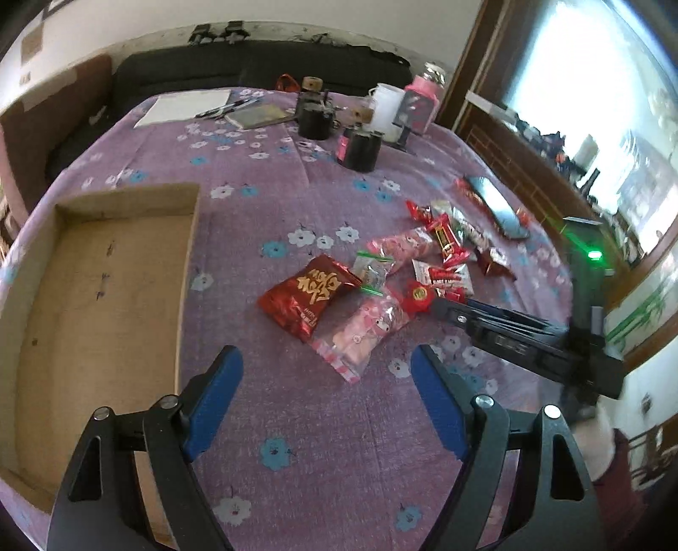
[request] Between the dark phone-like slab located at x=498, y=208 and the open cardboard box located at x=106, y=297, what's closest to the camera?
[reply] open cardboard box
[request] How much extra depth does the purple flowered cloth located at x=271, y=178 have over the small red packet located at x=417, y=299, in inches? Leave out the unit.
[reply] 3.0
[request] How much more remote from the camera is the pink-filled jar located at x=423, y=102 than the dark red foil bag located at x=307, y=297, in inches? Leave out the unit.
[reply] 6.5
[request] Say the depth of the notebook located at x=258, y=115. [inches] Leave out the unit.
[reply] 15.9
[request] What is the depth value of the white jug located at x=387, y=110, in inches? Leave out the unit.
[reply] 15.4
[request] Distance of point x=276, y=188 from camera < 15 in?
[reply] Yes.
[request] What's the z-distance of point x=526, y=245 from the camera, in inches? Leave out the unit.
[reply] 14.2
